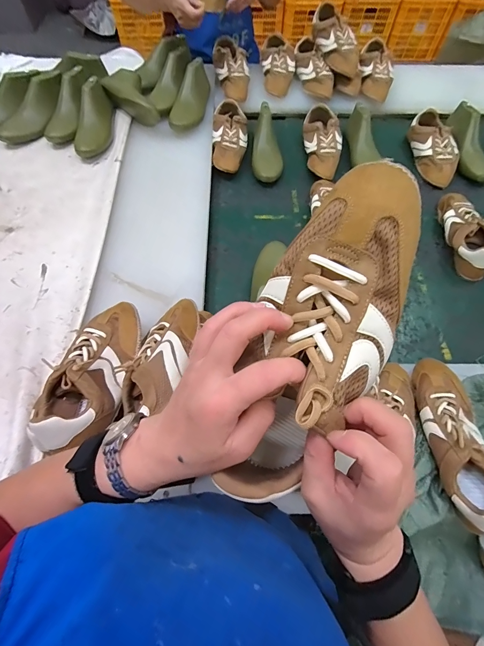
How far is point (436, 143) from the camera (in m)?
0.870
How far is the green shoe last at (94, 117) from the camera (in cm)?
87.9
